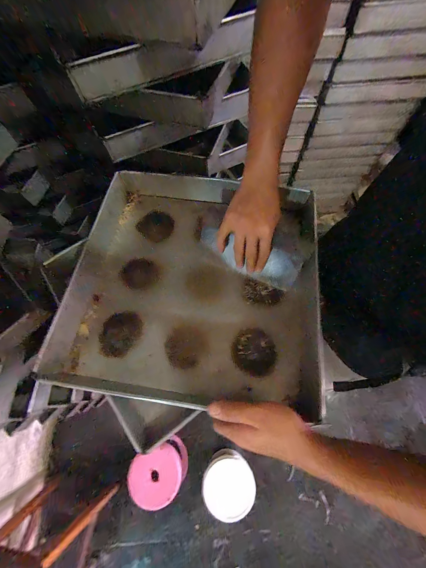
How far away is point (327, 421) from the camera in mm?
287

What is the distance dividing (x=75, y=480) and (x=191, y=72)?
63.14 inches

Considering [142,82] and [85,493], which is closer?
[142,82]

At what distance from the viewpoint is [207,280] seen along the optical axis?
0.434 metres

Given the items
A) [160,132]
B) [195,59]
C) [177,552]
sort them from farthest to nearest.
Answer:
[177,552]
[160,132]
[195,59]

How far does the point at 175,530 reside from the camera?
1041mm

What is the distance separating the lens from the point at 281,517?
102.7 cm

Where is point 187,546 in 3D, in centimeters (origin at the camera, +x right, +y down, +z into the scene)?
(-11.7, 121.7, 101.1)

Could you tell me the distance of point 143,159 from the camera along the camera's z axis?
0.545 m

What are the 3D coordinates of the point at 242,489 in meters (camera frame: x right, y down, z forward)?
(0.127, 0.881, 0.935)

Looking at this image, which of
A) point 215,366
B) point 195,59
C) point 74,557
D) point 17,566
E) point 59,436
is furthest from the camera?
point 59,436

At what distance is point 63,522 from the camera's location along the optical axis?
90.9cm

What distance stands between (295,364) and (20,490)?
132.6 cm

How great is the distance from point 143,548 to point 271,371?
1374mm

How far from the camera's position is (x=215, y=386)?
356 mm

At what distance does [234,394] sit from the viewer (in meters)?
0.349

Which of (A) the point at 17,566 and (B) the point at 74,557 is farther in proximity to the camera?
(B) the point at 74,557

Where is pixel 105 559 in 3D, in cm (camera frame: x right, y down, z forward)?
(-48.3, 123.6, 97.8)

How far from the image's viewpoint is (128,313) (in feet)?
1.340

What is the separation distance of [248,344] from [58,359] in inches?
12.85

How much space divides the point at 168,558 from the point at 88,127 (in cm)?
169.2

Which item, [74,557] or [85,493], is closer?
[74,557]

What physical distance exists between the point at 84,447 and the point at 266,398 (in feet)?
4.323
